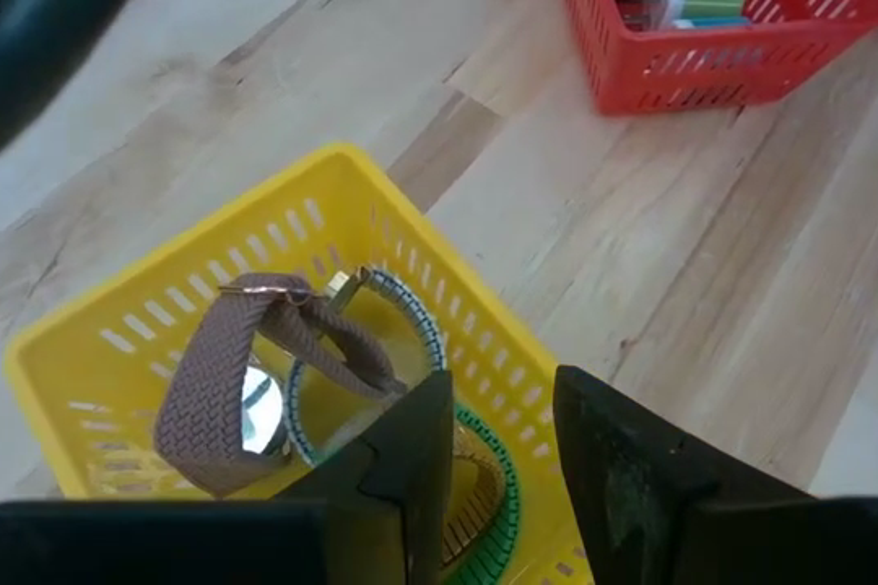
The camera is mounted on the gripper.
Fingertips to the woven cloth strap at column 199, row 436: how far (m)? Just the number.
0.074

Fingertips to the yellow basket at column 324, row 220: how far (m)? Just the number.
0.099

Fingertips to the red basket at column 734, row 65: how far (m)? Just the number.
0.183

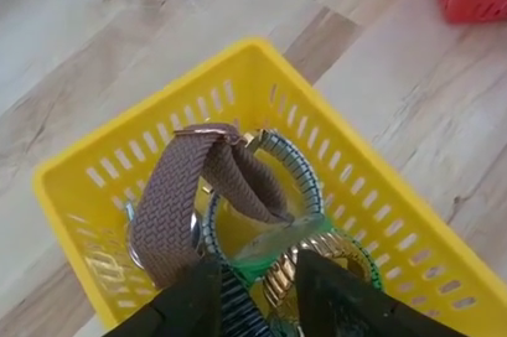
Fingertips to the yellow basket at column 246, row 87: how far (m)? Just the number.
0.101

